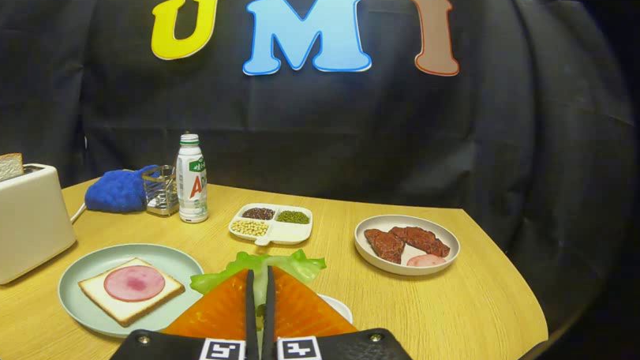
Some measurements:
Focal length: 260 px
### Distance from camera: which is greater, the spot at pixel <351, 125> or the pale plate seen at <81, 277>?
The spot at pixel <351, 125>.

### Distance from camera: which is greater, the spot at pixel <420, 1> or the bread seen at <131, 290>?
The spot at pixel <420, 1>.

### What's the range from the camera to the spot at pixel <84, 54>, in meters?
Approx. 0.665 m.

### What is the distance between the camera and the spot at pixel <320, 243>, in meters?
Approx. 0.477 m.

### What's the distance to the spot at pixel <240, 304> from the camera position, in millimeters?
Approx. 100 mm.

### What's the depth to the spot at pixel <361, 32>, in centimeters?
Approx. 57.9 cm.

